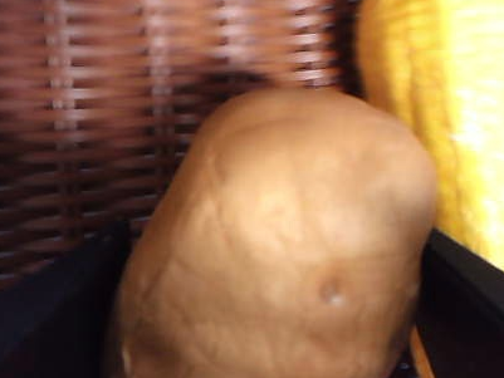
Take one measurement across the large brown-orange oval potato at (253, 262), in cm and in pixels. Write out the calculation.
Physical size ≈ 5.1 cm
Edge pixels: (140, 238), (415, 297)
Apparent size = sqrt((415 - 140)^2 + (297 - 238)^2) = 281 px
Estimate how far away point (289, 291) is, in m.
0.089
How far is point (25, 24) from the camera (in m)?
0.155
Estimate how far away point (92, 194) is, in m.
0.156
